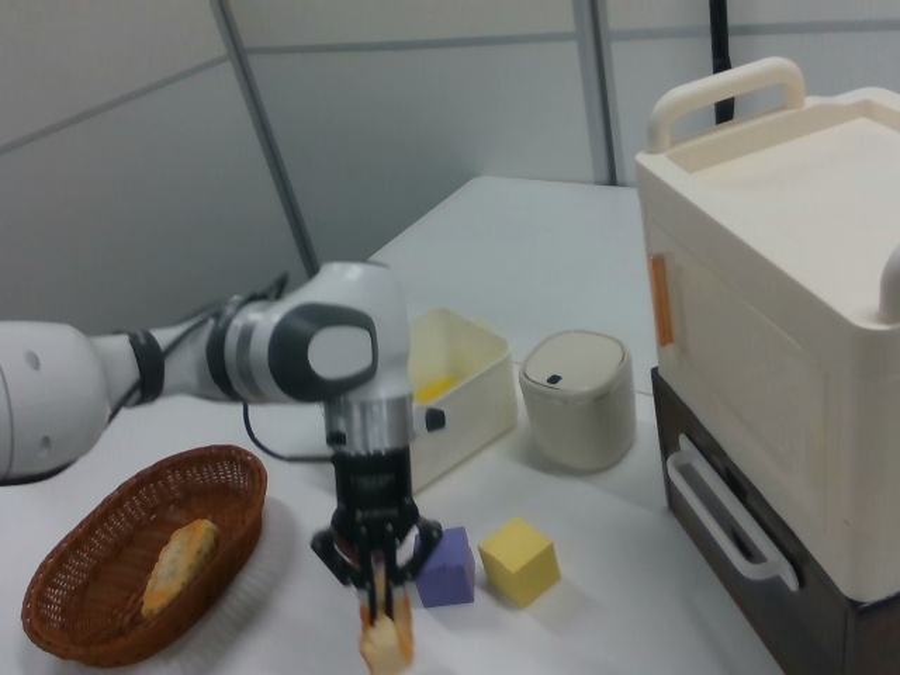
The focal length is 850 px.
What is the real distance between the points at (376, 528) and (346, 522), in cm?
2.9
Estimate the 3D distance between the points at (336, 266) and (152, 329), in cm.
17.0
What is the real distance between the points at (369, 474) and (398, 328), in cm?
13.9
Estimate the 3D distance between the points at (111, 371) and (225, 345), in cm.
9.6
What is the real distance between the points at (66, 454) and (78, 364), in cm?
6.0
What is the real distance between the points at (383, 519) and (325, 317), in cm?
22.4
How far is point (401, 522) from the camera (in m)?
0.830
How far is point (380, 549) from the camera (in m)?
0.831
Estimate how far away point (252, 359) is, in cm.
71.6
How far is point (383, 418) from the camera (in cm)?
79.0
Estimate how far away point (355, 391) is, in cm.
78.3
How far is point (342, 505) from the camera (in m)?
0.814
